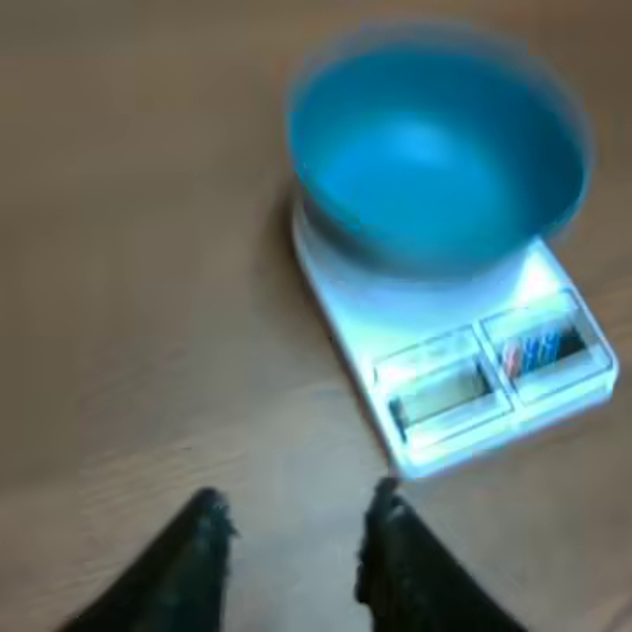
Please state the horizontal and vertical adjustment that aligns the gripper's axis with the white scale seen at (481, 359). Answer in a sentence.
You'd move 10.4 cm to the right and 9.7 cm down.
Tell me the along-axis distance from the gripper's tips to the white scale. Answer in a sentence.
It's 22.1 cm.
